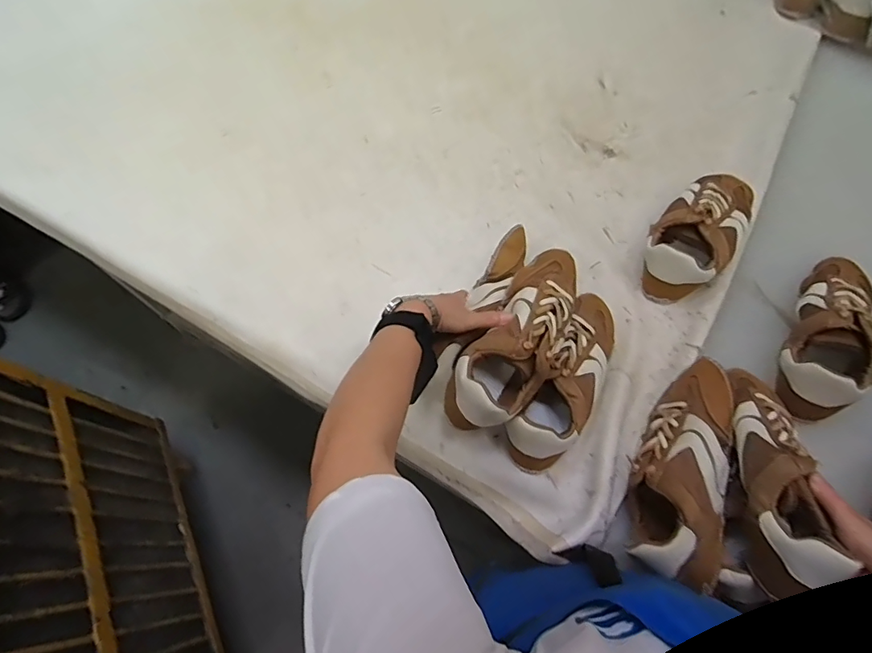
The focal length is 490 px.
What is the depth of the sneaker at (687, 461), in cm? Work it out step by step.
Edges: (703, 356), (688, 586)
Real span across the line of sight: about 25.2 cm
Span in pixels = sqrt((703 - 688)^2 + (586 - 356)^2) = 230 px
Depth = focal length * real span / span in pixels = 490 * 25.2 / 230 = 53.7 cm
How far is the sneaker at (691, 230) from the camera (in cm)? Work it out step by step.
Edges: (745, 182), (645, 295)
Real span across the line of sight: about 20.9 cm
Span in pixels = sqrt((745 - 645)^2 + (295 - 182)^2) = 151 px
Depth = focal length * real span / span in pixels = 490 * 20.9 / 151 = 67.8 cm
